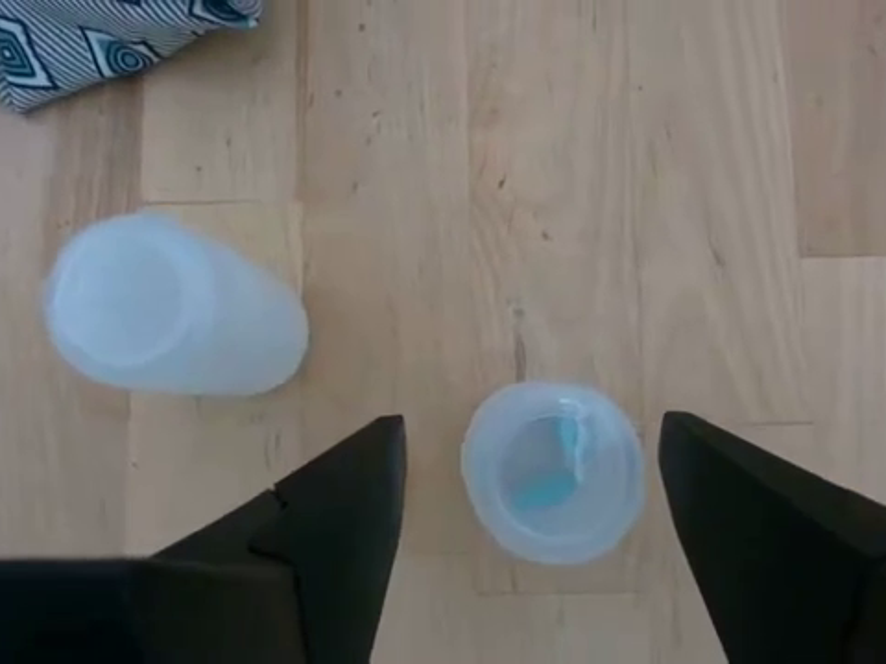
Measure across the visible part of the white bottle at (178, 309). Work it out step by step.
True size ≈ 3.0 cm
Edge pixels: (139, 389), (213, 241)
Size in pixels = √((213 - 139)² + (389 - 241)²) = 165 px
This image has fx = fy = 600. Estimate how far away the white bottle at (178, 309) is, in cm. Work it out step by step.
Distance = focal length × true size / size in pixels = 600 × 3.0 / 165 = 10.9 cm
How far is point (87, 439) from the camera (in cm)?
15.9
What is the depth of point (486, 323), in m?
0.163
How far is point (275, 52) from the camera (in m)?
0.171
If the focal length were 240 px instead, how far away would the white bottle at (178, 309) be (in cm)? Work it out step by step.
Distance = focal length × true size / size in pixels = 240 × 3.0 / 165 = 4.4 cm
